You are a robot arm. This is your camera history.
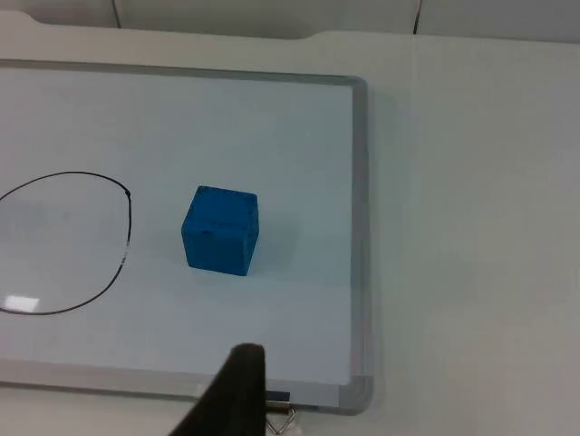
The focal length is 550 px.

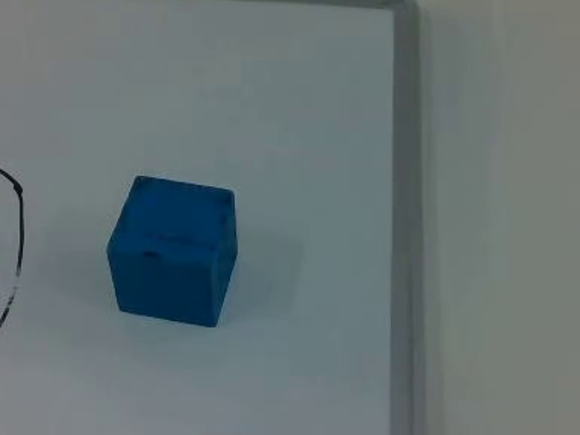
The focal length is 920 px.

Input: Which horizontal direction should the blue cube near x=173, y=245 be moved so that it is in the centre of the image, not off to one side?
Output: right
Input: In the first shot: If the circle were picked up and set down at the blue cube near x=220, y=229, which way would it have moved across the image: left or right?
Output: right
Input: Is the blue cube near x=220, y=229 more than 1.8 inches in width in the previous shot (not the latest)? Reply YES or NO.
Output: YES
